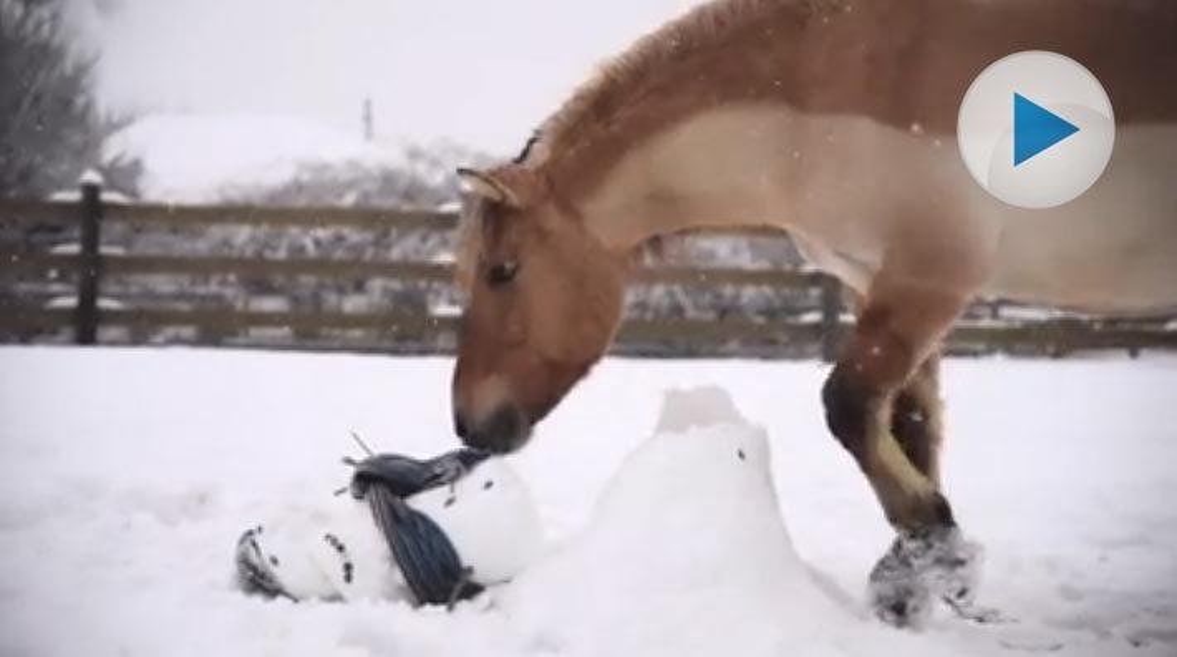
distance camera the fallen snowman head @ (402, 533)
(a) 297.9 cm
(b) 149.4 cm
a

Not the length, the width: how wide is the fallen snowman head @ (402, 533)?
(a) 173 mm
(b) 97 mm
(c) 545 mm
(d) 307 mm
d

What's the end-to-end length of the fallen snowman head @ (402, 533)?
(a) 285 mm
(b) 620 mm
b

